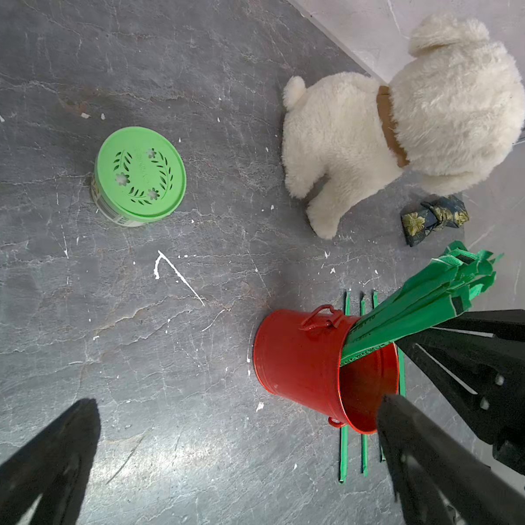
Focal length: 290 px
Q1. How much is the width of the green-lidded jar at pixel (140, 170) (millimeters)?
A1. approximately 67 millimeters

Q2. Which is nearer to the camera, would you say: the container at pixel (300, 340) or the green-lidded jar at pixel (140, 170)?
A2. the green-lidded jar

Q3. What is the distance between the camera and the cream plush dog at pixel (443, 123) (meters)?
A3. approximately 0.269 meters

